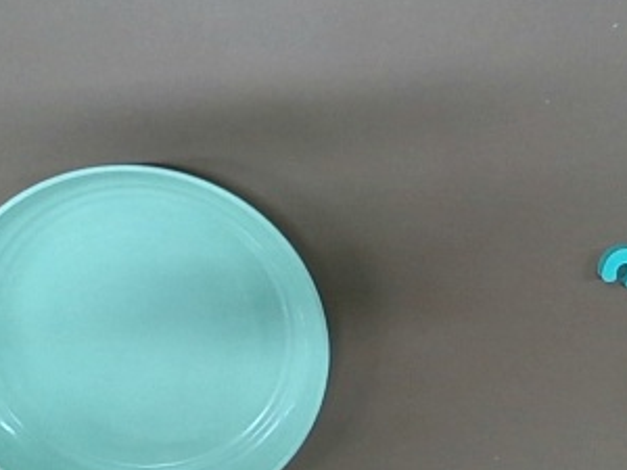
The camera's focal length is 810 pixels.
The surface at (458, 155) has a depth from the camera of 0.415 m.
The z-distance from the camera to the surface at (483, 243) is 0.429 m.
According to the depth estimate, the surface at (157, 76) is 0.396 m from the camera.
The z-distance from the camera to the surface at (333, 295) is 0.433 m.
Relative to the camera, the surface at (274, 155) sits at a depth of 0.410 m.
